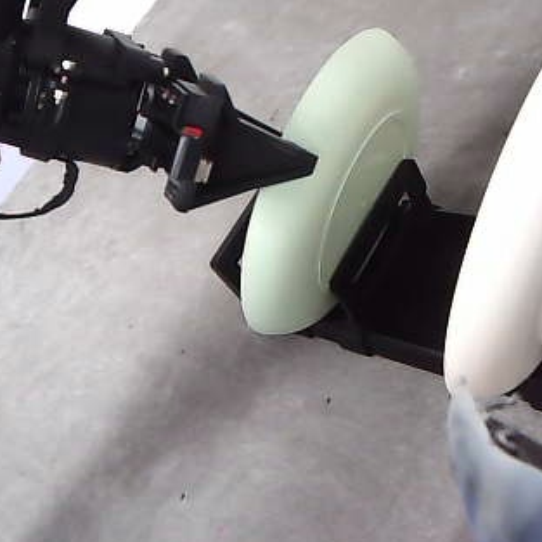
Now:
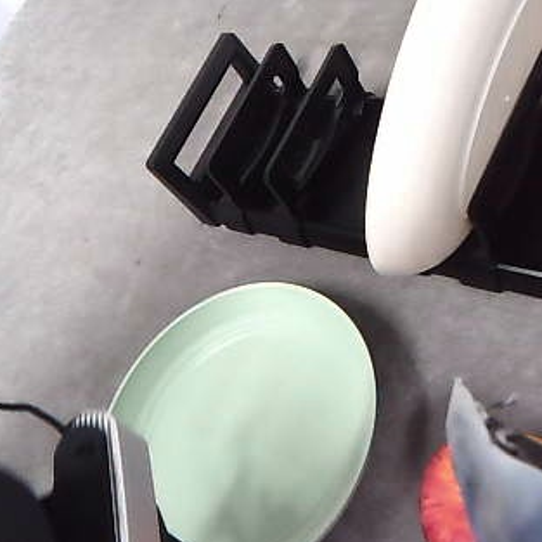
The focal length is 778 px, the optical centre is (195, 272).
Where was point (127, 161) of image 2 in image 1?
[176, 252]
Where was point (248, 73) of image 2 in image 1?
hidden
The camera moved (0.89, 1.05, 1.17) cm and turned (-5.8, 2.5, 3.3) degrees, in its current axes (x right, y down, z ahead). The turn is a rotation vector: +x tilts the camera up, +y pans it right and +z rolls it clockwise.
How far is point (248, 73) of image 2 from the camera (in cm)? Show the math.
Same point in image 1: hidden, so can't triangulate
Depth by eye ≈ 59.0 cm
